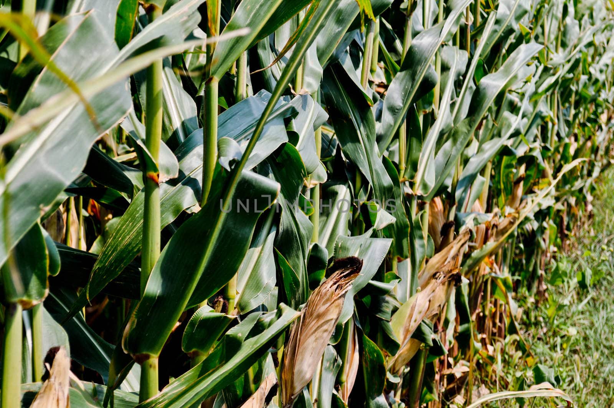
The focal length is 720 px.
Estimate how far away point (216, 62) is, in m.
0.908
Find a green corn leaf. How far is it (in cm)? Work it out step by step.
Location: (196, 260)
Edge pixels: (126, 351), (264, 177)
Span in the image = √((264 - 126)² + (351 - 177)²) = 222 px
Real span ≈ 27.6 cm
Distance = focal length · real span / span in the image = 720 · 27.6 / 222 = 89.5 cm
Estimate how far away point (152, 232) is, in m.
0.855
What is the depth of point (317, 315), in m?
1.107
